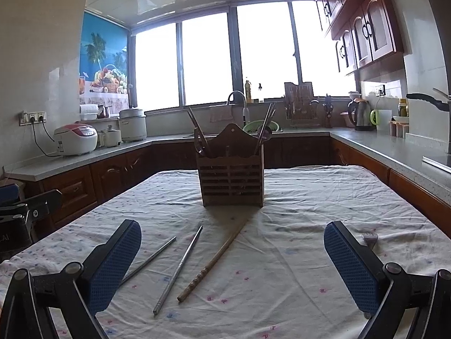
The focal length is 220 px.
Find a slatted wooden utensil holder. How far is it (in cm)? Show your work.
Location: (231, 179)
Endpoints: (197, 165), (263, 165)
Size in the image = 263 - 197 = 66 px
Physical size: about 14.9 cm
Distance = focal length * physical size / size in the image = 220 * 14.9 / 66 = 49.7 cm
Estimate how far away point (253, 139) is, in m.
0.525
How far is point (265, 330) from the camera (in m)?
0.169
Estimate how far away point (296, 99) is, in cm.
186.0
